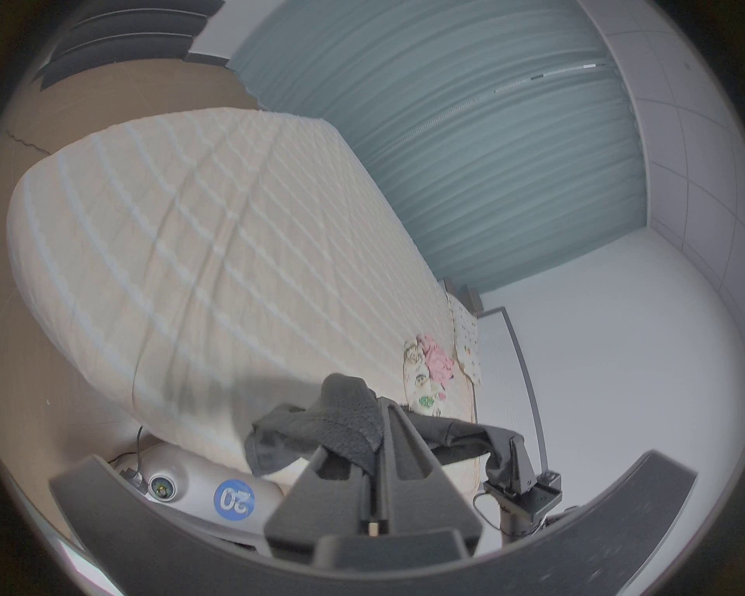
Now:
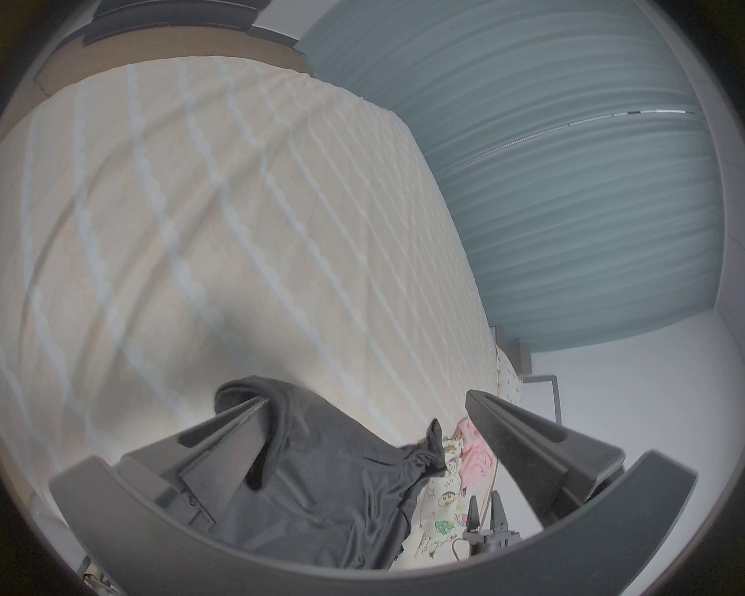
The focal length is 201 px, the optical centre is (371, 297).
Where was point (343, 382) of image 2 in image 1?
[326, 285]
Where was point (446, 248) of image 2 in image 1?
[381, 217]
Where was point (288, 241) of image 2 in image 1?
[285, 217]
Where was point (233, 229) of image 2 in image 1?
[260, 212]
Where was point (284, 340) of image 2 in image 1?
[294, 261]
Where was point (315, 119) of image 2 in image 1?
[276, 145]
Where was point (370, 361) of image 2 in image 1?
[339, 278]
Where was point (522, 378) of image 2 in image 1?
[476, 315]
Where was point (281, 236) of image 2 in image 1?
[281, 214]
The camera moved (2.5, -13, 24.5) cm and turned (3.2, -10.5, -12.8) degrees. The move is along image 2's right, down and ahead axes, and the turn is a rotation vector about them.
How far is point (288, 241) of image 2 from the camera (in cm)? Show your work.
Same point in image 1: (285, 217)
Lens distortion: too large to triangulate
Depth ≈ 23.6 cm
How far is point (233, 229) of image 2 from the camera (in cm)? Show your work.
Same point in image 1: (260, 212)
Lens distortion: too large to triangulate
Depth ≈ 18.4 cm
